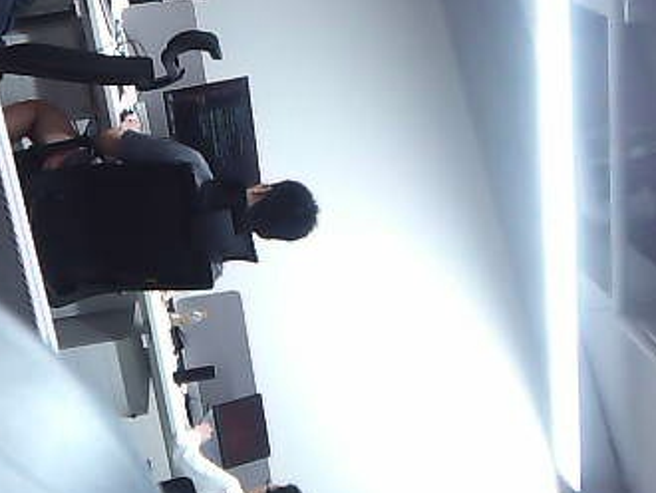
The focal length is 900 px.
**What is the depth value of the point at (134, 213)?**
2.89 m.

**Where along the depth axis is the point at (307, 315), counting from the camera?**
4.70 m.

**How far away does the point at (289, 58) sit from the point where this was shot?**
4.72 m.

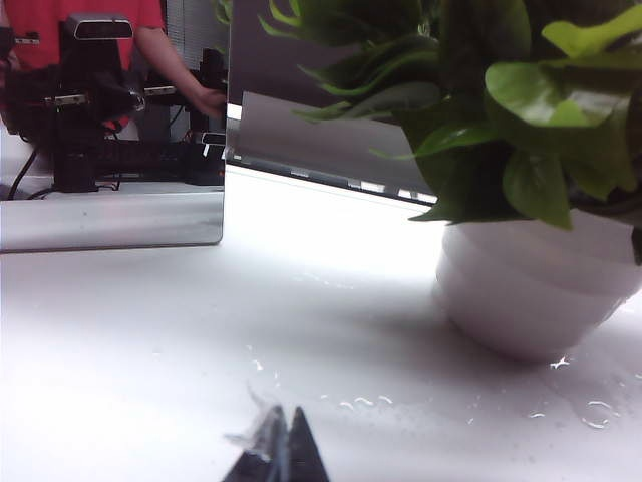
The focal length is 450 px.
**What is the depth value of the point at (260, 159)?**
0.54 m.

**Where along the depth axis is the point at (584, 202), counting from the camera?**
0.22 m.

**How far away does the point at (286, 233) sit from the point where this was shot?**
0.42 m.

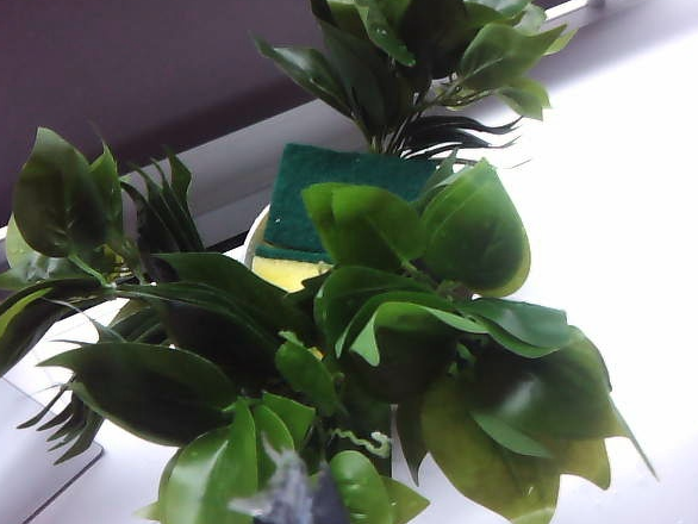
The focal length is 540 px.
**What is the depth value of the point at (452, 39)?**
0.31 m.

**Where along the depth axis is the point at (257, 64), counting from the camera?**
0.53 m.

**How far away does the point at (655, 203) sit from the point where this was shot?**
0.48 m.

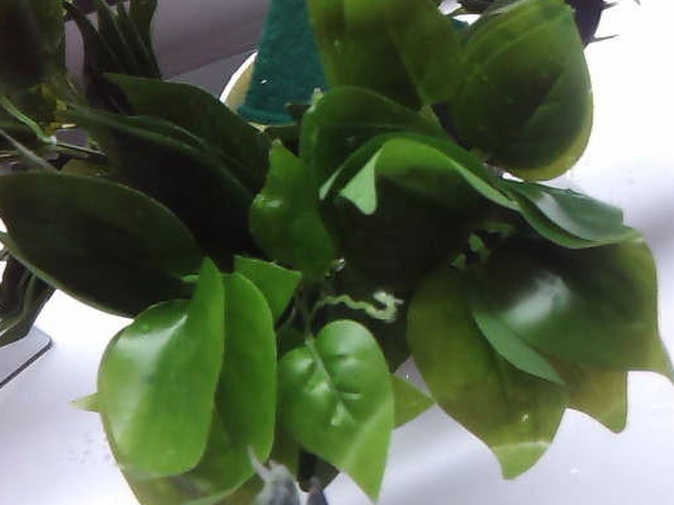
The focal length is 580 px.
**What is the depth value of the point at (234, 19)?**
0.53 m.

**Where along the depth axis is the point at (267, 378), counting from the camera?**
0.15 m.

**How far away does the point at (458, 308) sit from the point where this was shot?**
0.18 m.

